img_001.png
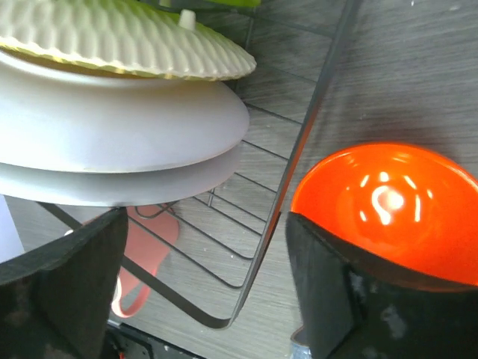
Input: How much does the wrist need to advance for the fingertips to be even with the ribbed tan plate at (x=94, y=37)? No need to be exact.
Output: 2 inches.
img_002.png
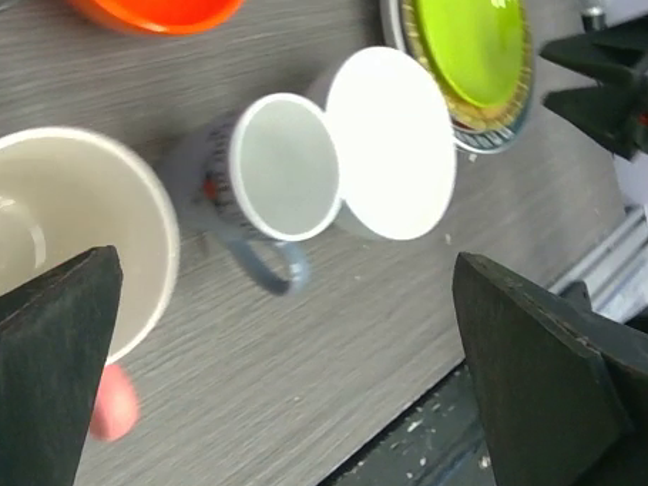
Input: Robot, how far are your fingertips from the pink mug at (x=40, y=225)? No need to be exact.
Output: 7 inches.
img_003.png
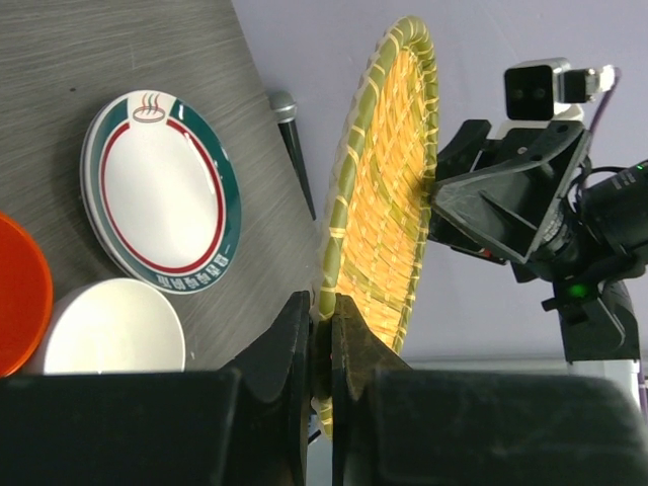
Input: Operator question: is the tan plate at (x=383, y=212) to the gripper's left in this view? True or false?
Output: False.
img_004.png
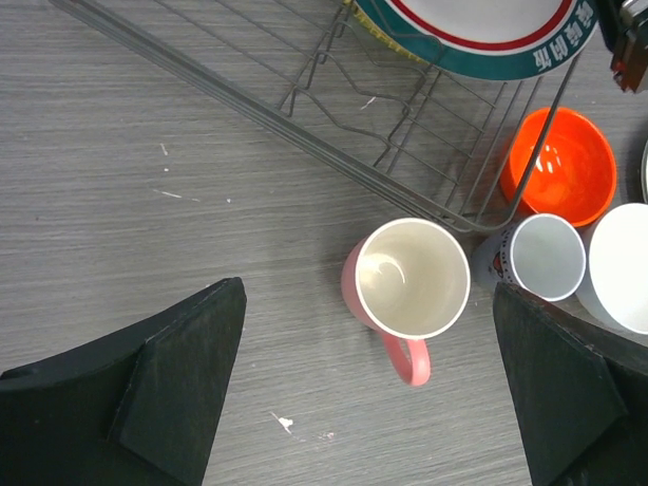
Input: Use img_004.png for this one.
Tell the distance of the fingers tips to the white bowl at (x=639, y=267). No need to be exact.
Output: 15 inches.
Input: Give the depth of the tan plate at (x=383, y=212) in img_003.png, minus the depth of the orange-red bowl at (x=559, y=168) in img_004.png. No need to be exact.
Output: -9 inches.
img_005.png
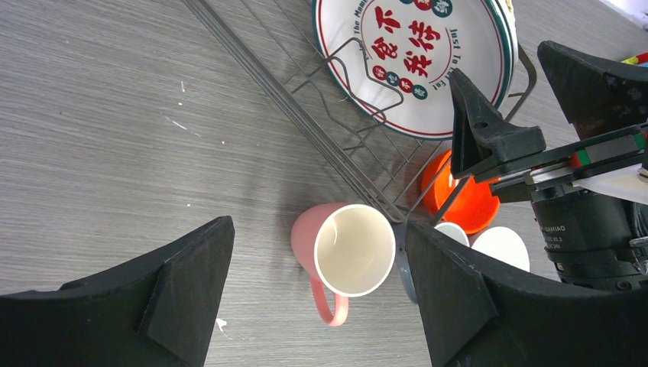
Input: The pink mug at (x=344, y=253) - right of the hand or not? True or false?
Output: True.
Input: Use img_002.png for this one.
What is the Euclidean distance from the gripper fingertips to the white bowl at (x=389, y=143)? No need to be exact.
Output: 10 inches.
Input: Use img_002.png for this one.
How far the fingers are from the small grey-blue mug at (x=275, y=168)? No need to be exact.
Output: 7 inches.
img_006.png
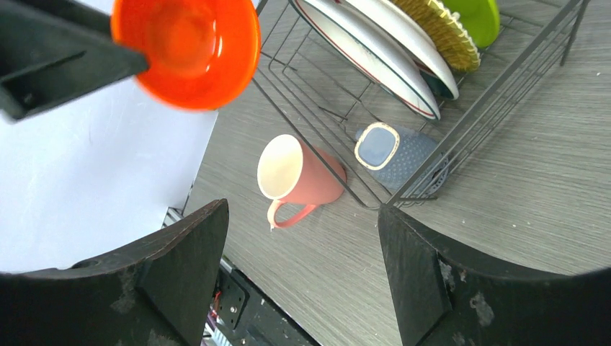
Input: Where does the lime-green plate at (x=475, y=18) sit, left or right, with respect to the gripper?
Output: Right.
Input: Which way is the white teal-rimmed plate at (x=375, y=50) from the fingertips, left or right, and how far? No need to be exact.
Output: 2 inches to the right.
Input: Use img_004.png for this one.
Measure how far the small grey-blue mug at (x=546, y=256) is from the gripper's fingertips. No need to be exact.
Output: 11 inches.
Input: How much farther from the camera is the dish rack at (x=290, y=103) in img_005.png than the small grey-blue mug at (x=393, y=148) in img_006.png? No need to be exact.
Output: 4 inches.
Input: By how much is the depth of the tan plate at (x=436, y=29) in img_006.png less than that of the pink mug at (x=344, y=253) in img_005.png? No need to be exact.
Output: 4 inches.
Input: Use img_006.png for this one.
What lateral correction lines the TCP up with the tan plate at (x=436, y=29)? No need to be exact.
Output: 4 inches to the right.
